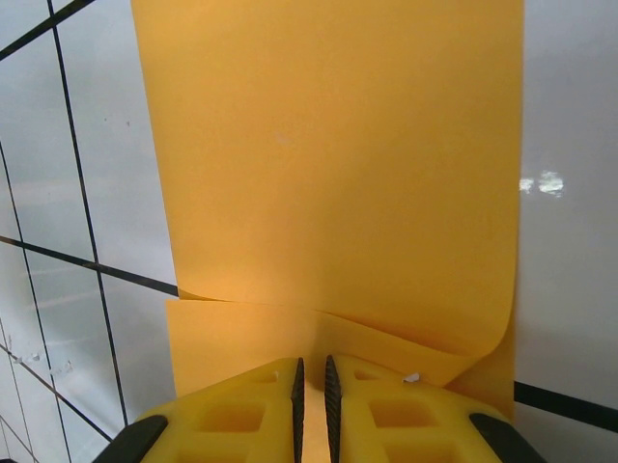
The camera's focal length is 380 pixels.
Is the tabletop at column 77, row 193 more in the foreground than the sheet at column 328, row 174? no
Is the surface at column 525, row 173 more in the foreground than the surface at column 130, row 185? yes
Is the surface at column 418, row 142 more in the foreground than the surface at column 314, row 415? yes
